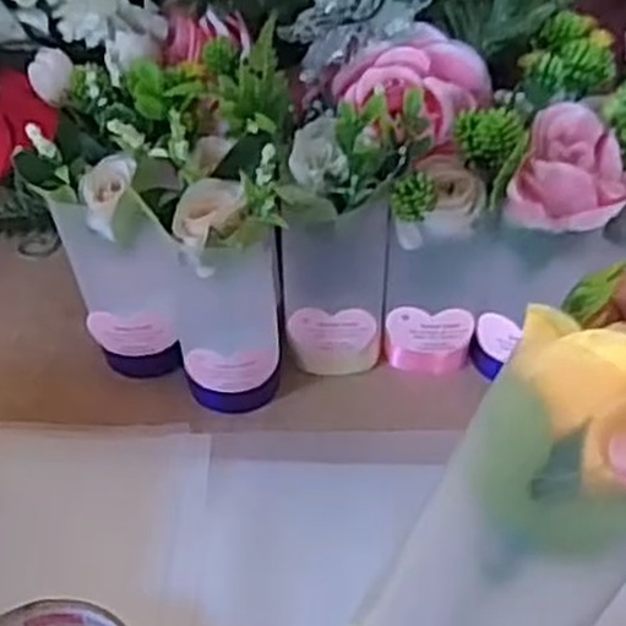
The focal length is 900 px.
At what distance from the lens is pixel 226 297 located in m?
0.456

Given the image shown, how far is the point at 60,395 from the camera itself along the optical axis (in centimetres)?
49.7

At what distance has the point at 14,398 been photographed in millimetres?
493

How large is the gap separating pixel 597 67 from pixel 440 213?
11.3 centimetres

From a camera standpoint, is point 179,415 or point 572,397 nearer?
point 572,397

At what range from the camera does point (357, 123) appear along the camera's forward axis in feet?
1.319

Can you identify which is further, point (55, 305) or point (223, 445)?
point (55, 305)

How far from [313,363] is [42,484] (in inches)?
6.23

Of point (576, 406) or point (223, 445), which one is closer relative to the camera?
point (576, 406)

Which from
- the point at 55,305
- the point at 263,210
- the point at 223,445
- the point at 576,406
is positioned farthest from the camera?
the point at 55,305

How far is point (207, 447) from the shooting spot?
18.24 inches

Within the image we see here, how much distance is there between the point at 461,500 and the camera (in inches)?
9.37

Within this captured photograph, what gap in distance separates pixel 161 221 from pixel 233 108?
7.2 cm

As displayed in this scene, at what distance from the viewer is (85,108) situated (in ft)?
1.570

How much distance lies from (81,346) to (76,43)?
168 millimetres

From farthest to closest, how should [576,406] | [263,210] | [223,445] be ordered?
[223,445]
[263,210]
[576,406]

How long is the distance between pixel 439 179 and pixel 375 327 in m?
0.087

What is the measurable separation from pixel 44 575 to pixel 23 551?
0.054 ft

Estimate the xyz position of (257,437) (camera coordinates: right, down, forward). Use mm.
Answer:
(-29, 66, 472)

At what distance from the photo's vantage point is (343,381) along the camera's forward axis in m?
0.506

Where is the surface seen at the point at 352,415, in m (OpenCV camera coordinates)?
(0.021, 0.056, 0.487)

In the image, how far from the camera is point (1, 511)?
429mm

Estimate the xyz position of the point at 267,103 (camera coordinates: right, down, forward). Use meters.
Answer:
(-0.022, -0.102, 0.452)
